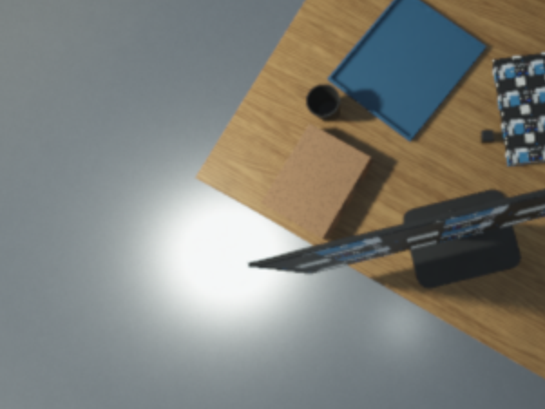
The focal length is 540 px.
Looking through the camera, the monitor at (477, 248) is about 1.064 meters away.
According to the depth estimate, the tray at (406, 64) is 1.169 meters from the camera.
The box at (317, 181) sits 1.138 meters from the camera.
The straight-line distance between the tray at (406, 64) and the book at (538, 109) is 0.306 meters.
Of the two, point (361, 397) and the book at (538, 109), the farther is point (361, 397).
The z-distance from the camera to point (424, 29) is 1.169 meters.
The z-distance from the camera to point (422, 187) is 1.123 meters.
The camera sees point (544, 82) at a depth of 1.053 meters.
